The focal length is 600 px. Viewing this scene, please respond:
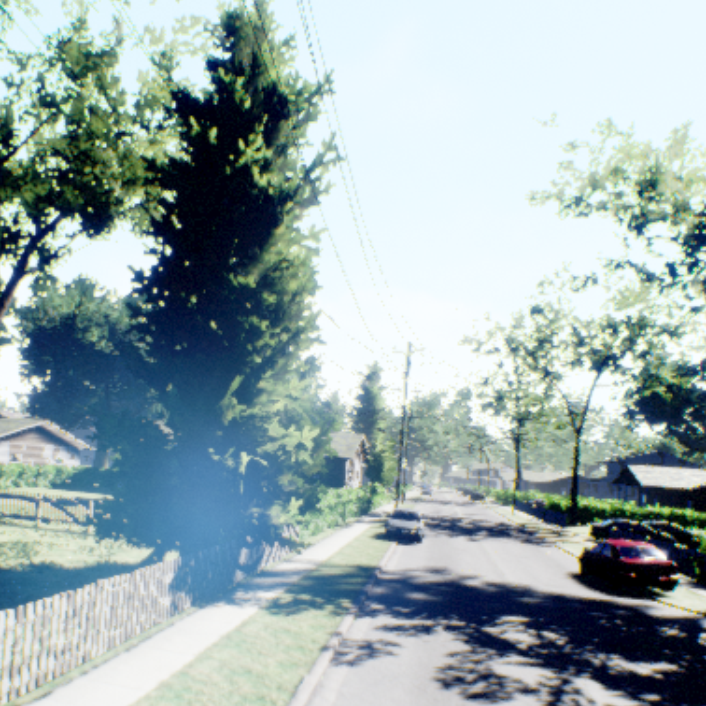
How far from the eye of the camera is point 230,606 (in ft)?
42.2

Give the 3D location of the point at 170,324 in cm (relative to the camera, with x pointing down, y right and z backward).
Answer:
(-68, -458, -1469)

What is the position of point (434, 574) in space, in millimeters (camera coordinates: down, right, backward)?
(8014, 2869, -21117)

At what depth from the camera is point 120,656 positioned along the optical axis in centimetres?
871

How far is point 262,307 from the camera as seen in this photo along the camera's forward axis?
1711cm

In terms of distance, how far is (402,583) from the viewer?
1863 centimetres

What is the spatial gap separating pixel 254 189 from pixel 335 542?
16.8 m

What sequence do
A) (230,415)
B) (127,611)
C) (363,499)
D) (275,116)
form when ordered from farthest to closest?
(363,499), (275,116), (230,415), (127,611)

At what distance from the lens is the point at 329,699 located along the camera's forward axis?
27.4ft

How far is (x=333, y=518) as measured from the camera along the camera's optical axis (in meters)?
33.1

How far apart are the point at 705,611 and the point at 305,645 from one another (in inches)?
556

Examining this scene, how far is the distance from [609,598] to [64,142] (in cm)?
2806

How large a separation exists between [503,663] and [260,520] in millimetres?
6584

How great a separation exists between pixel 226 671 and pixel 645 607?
49.1 feet

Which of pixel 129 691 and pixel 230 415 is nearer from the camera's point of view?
pixel 129 691

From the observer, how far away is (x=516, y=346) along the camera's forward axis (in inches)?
2416

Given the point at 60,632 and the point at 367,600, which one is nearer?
the point at 60,632

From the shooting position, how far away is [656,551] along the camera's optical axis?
22073 millimetres

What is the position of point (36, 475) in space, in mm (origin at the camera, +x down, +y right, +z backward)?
(9832, -25742, -44565)

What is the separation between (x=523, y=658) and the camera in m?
11.7

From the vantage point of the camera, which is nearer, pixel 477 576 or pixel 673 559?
pixel 477 576

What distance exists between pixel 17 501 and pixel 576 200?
2884 cm

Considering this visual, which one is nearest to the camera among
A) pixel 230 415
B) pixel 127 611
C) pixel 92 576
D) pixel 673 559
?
pixel 127 611
